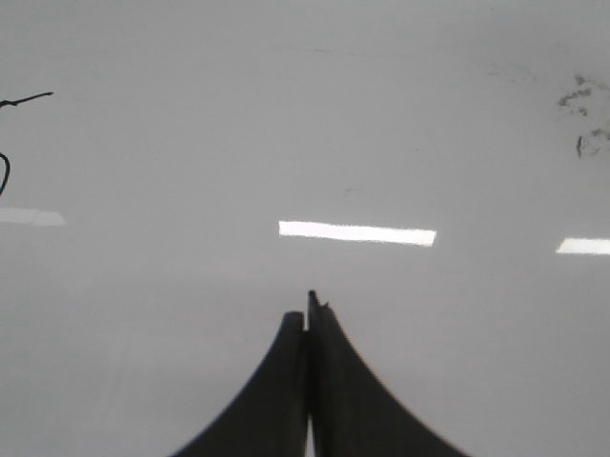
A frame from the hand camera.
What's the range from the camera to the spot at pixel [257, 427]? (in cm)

6.8cm

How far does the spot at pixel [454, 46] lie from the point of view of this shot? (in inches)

13.2in

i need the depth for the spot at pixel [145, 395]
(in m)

0.320m

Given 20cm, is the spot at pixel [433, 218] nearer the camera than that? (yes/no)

No

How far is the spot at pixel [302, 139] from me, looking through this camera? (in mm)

333mm

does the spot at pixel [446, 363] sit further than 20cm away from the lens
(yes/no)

Yes

